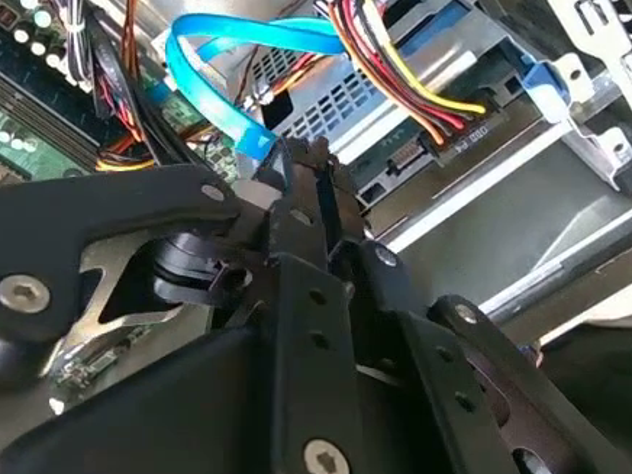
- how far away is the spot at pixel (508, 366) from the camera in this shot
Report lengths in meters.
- 0.11 m, roughly.
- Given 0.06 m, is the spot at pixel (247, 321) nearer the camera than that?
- No
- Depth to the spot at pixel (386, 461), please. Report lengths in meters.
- It's roughly 0.08 m from the lens.
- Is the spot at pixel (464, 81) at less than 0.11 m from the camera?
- No
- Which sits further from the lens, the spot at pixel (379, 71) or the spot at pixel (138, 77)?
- It would be the spot at pixel (138, 77).
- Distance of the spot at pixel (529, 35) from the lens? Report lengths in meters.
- The camera is 0.18 m from the spot at pixel (529, 35).
